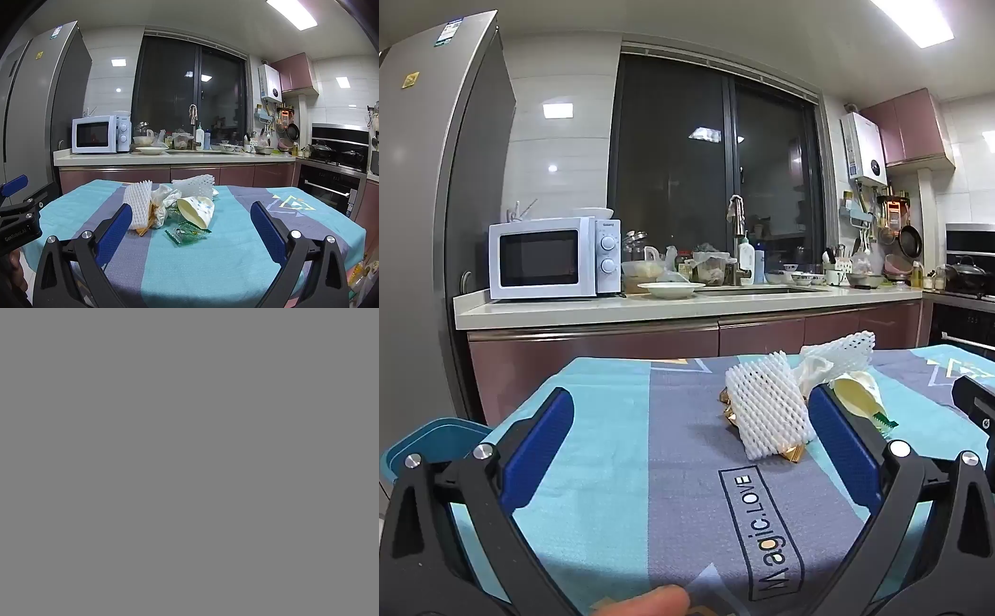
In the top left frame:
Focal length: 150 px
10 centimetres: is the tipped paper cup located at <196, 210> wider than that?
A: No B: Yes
A: No
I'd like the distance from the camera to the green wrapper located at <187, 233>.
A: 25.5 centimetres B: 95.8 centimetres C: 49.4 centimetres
A: 25.5 centimetres
